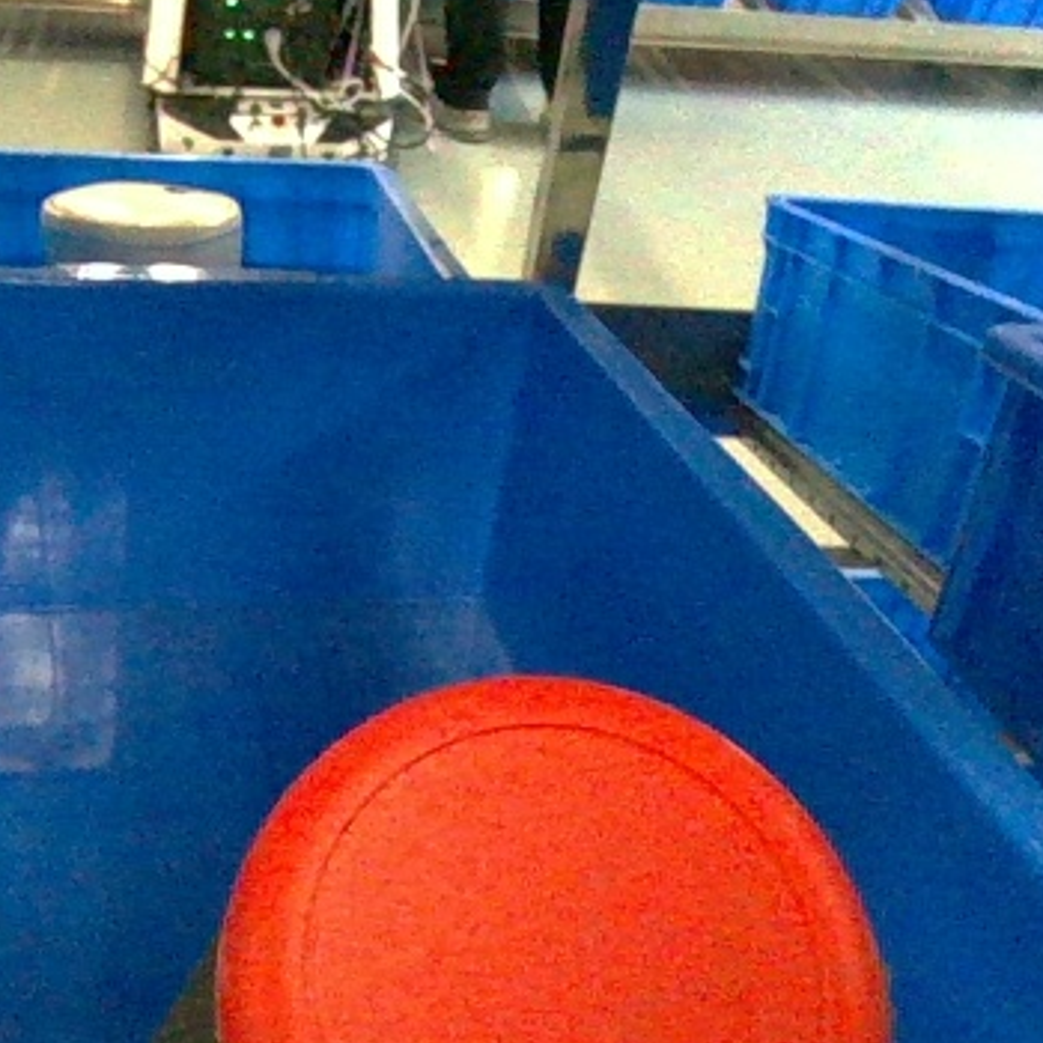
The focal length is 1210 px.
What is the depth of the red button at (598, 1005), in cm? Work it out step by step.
Real size: about 3.7 cm
Edges: (216, 1005), (889, 1005)
Size in the image = 889 - 216 = 673 px
Distance = focal length * real size / size in the image = 1210 * 3.7 / 673 = 6.7 cm
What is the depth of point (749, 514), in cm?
37.3
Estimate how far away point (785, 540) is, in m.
0.360
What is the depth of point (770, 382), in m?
0.981
